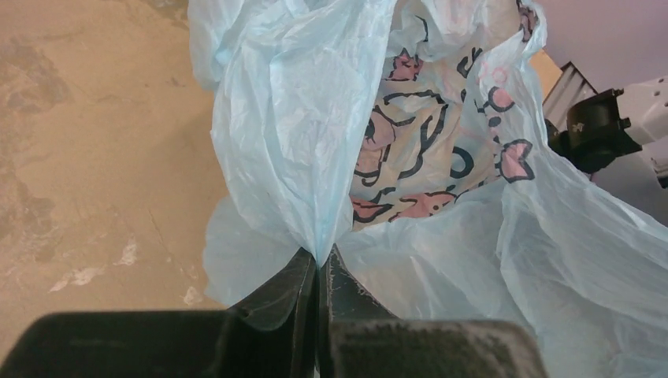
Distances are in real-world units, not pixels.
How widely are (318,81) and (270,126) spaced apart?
1.13 inches

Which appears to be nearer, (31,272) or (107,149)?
(31,272)

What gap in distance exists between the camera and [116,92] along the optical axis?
348mm

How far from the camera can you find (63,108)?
325 millimetres

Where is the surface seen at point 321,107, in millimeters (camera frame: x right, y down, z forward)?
(-8, -36, 143)

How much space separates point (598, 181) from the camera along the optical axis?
1.969 ft

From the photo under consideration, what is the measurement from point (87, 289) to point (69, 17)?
284 mm

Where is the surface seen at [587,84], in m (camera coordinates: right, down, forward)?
(0.519, -0.225, 0.700)

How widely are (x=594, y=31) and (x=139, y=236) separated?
0.820 metres

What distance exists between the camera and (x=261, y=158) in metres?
0.139

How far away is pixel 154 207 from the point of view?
0.329m

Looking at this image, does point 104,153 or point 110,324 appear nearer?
point 110,324

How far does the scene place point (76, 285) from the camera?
28.7 centimetres

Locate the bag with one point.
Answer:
(410, 157)

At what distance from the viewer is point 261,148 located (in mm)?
140

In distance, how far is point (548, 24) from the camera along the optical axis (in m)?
0.668

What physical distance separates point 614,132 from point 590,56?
355 mm

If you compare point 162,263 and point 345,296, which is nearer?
point 345,296
